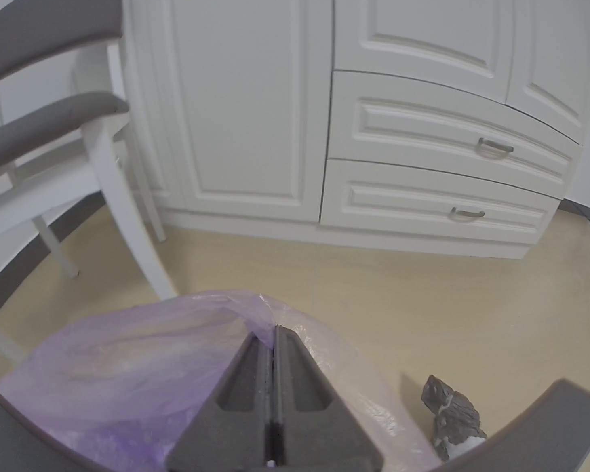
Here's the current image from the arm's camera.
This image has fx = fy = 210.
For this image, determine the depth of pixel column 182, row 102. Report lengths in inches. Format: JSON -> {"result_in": 15.1}
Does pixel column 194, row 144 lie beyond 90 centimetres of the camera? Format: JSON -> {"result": false}
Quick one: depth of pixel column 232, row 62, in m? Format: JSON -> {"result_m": 0.327}
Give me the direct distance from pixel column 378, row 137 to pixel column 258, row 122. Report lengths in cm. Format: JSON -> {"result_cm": 25.6}
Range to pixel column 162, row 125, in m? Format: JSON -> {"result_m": 0.419}
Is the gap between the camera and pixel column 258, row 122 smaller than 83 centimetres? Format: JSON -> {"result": true}
